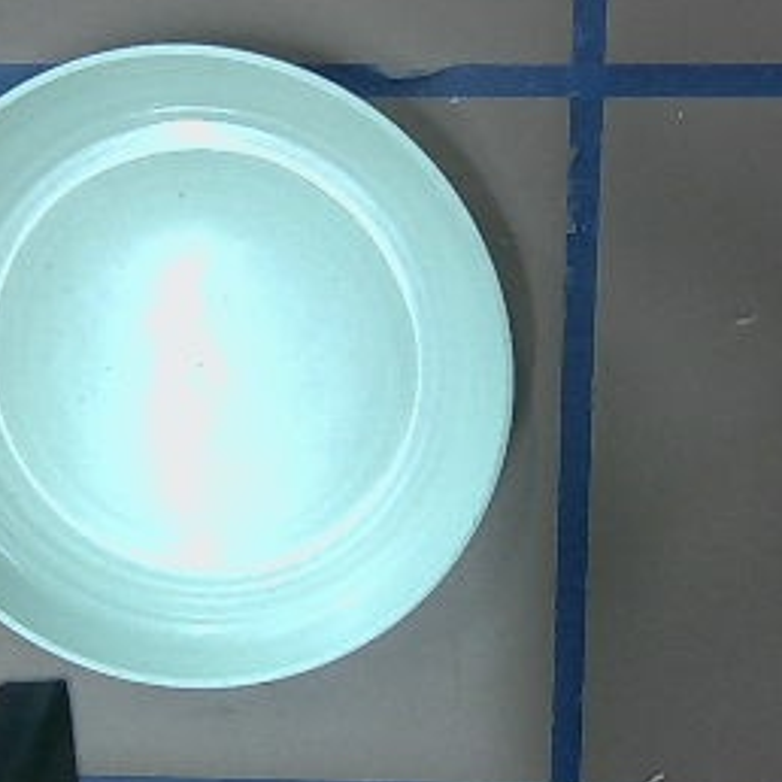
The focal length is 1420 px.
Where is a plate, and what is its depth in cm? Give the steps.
Position in the image: (195, 353)
Opposite edges: (189, 46), (189, 683)
Apparent size = 683 - 46 = 637 px
True size ≈ 19.6 cm
Depth = focal length × true size / apparent size = 1420 × 19.6 / 637 = 43.7 cm
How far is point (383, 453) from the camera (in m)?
0.444
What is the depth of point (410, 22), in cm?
42.5
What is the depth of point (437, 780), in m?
0.472
